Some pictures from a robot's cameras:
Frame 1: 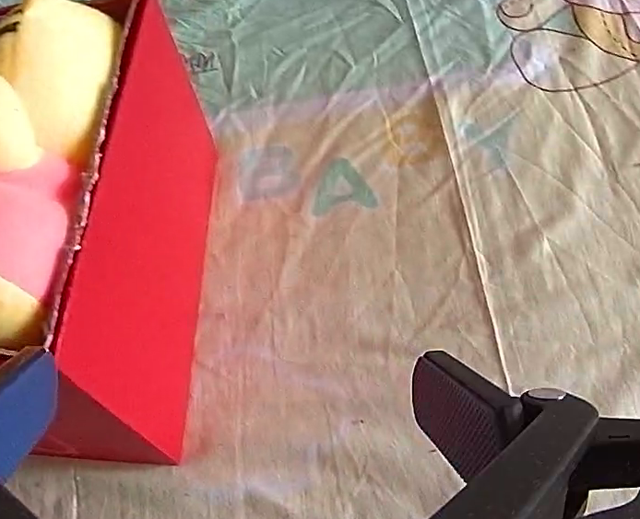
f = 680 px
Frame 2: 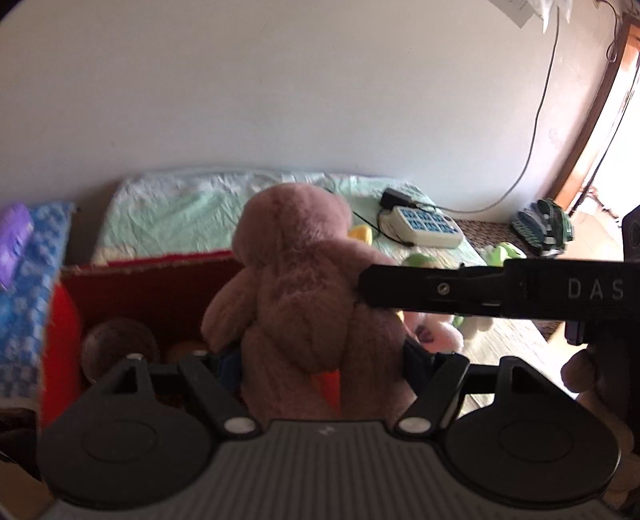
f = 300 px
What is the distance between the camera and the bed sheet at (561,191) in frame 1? It's roughly 34.8 centimeters from the lens.
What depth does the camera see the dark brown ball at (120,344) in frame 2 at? 23.7 centimeters from the camera.
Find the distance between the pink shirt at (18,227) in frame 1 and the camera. The camera is 21.1 centimeters from the pink shirt at (18,227) in frame 1.
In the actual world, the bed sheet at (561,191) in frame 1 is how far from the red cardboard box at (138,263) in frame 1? It comes to 21.8 centimeters.
